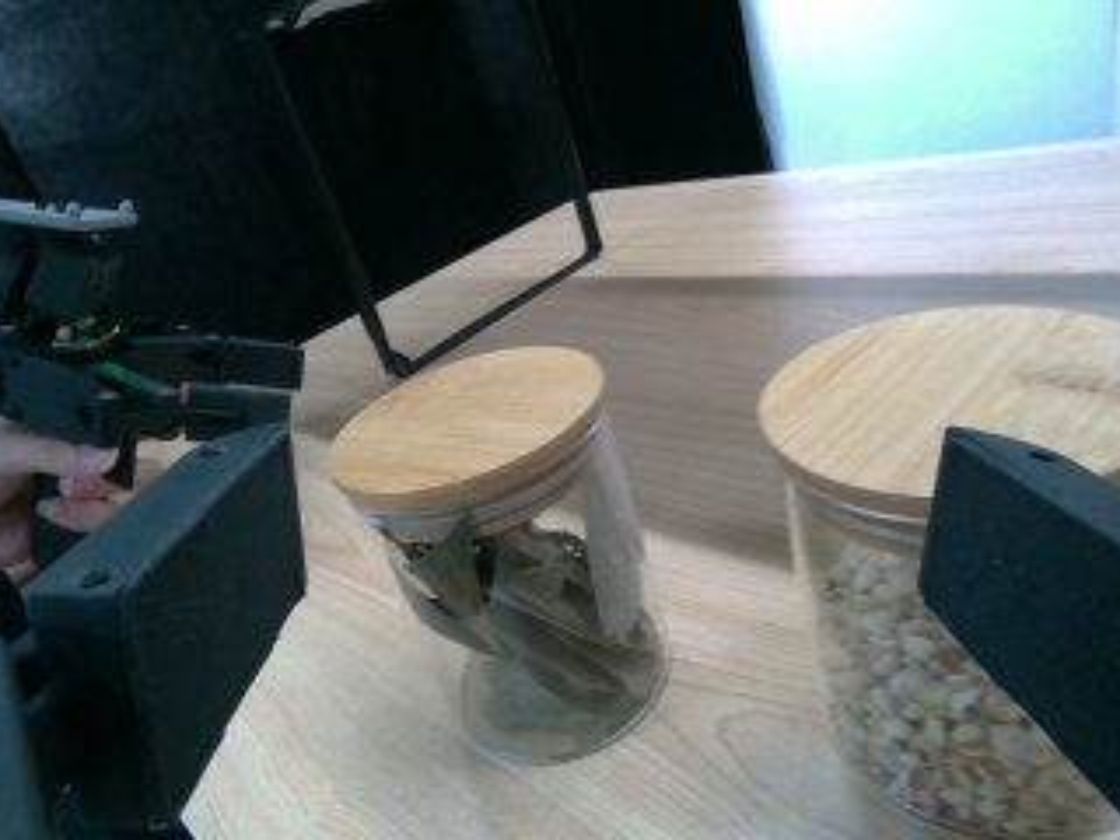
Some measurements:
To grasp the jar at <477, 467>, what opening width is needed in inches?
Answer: 2 inches
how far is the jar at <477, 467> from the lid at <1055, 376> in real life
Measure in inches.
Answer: It's about 4 inches.
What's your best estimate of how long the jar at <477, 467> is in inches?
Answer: Looks like 4 inches.
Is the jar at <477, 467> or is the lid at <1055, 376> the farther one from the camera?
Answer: The jar is farther.
